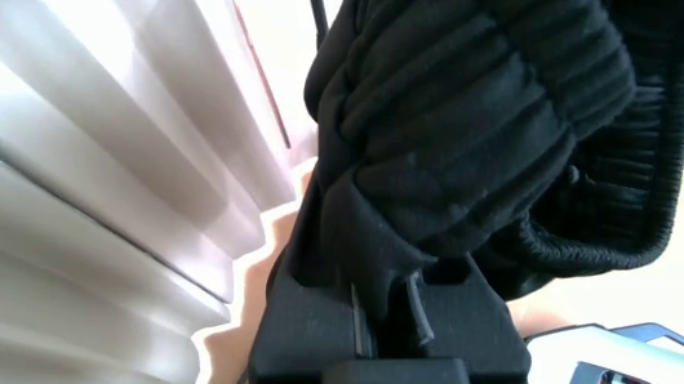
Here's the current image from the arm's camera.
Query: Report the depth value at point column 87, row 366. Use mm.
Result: 964 mm.
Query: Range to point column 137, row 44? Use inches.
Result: 29.5 in.
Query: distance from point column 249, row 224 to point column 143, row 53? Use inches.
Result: 25.4 in.
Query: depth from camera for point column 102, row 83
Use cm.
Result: 70.8 cm.
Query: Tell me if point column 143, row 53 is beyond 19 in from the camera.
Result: Yes.
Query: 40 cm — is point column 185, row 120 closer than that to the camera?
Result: No.
